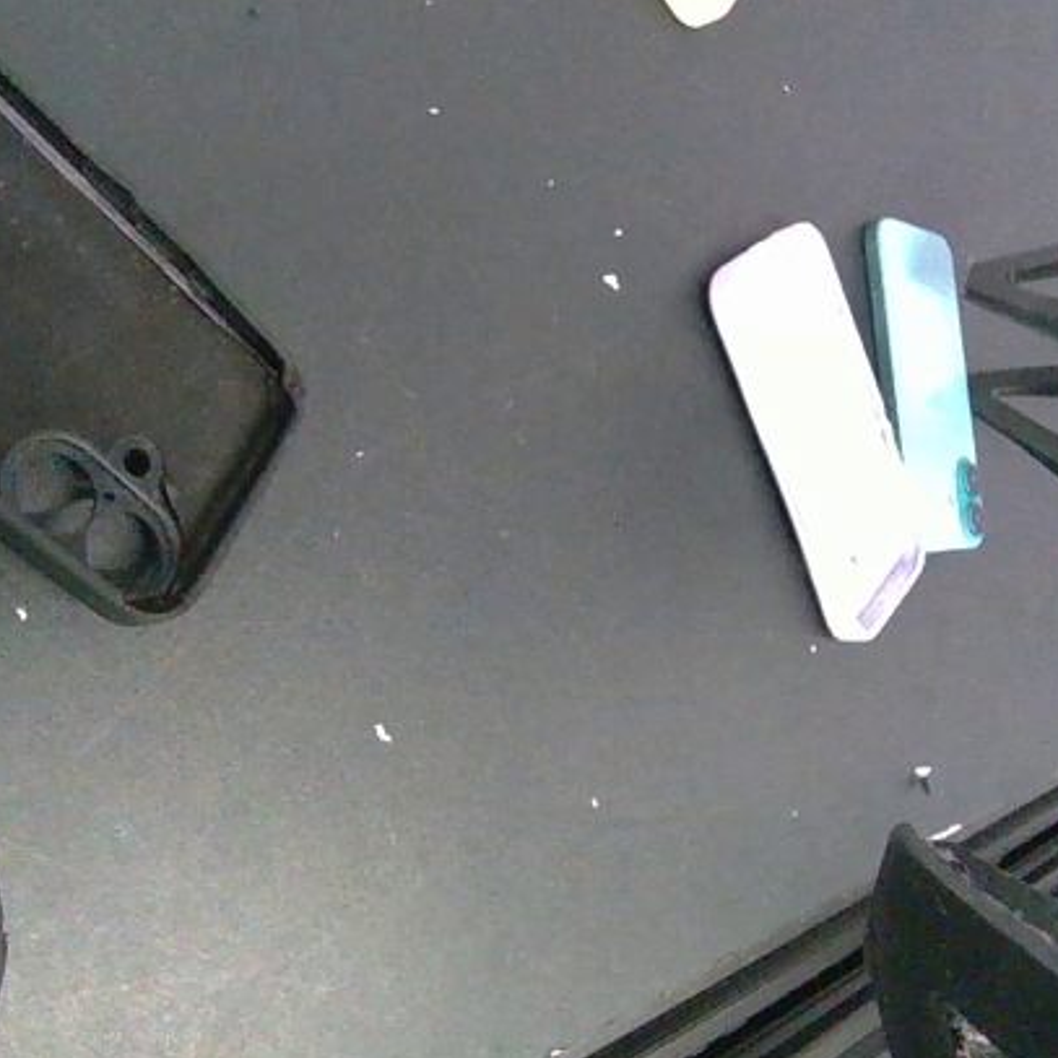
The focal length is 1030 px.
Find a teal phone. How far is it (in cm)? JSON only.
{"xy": [921, 365], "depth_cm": 44.7}
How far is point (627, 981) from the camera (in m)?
0.301
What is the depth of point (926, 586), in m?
0.445
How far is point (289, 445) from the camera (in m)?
0.244
